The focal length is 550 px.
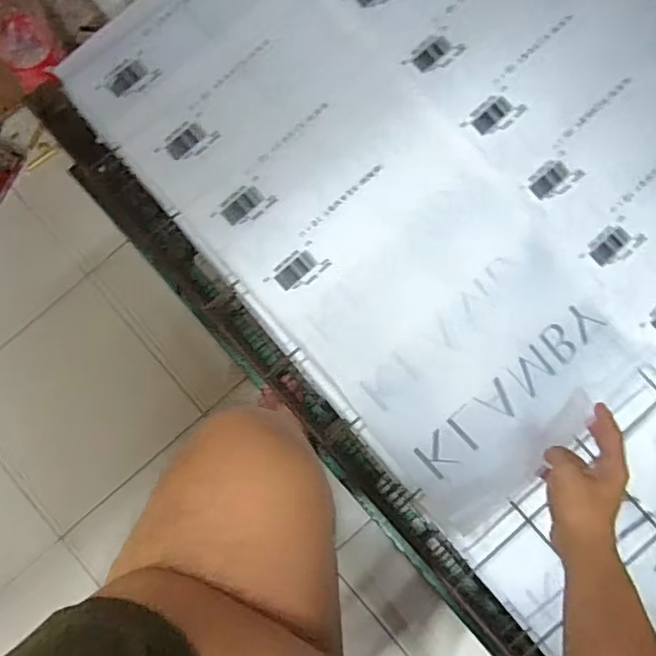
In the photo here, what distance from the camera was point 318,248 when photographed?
2.013ft

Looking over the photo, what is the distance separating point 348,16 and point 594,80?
29.3 centimetres

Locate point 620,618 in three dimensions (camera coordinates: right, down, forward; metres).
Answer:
(0.216, 0.217, 0.449)

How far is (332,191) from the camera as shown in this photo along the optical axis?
623 millimetres

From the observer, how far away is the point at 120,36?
600mm

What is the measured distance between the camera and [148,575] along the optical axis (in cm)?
29.0

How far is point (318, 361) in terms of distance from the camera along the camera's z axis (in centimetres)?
61.1

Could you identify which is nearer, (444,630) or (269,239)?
(269,239)

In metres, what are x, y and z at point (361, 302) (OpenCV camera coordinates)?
(0.034, -0.029, 0.622)

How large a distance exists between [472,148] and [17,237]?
76.8 cm

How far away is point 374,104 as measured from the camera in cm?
63.8

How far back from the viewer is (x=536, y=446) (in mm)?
611

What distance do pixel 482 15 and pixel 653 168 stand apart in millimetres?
263

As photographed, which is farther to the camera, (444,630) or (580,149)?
(444,630)

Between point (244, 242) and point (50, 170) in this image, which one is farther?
point (50, 170)

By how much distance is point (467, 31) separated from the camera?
664 mm

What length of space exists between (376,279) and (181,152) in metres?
0.260

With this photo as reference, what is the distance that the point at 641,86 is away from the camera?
680 mm

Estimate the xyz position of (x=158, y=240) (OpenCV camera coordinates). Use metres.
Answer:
(-0.237, -0.123, 0.742)

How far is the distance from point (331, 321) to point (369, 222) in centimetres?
11.9

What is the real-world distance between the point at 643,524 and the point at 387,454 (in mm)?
297
